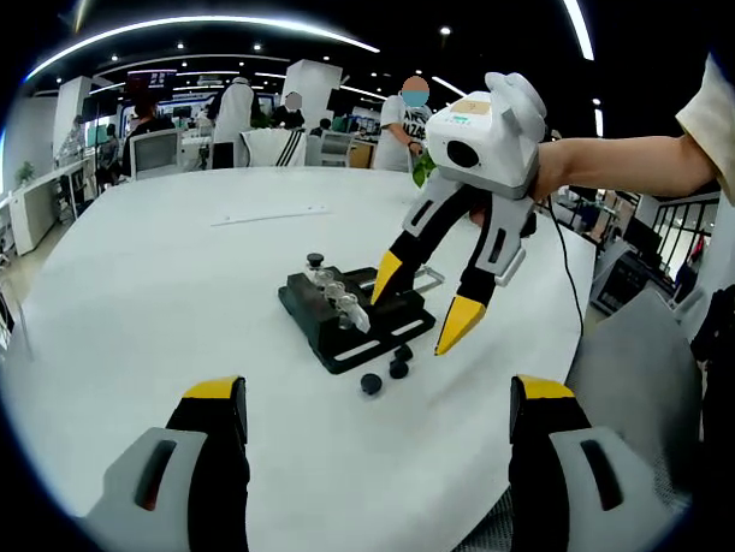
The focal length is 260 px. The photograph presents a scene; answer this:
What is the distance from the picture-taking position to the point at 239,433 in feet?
0.24

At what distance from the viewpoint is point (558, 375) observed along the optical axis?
0.25 metres

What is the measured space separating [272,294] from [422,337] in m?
0.19

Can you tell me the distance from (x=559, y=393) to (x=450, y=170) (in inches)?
6.36

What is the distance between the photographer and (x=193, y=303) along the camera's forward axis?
25.2cm

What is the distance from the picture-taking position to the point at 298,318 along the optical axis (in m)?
0.26

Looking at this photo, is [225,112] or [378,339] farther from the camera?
[225,112]

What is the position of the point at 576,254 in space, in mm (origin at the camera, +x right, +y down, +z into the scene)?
(856, -84, 779)

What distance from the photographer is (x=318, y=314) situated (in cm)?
23.1

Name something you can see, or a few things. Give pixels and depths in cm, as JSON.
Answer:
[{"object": "vise", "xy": [341, 328], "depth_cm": 23.4}]

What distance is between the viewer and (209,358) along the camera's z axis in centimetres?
19.7

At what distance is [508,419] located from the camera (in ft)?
0.64

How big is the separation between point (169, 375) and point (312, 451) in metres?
0.14

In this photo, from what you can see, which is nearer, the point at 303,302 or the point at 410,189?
the point at 303,302

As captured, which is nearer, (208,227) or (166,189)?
(208,227)

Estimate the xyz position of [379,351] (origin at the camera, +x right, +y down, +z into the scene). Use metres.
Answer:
(0.012, 0.077, 0.251)

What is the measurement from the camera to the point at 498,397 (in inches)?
8.68

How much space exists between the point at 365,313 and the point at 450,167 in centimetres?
14.7
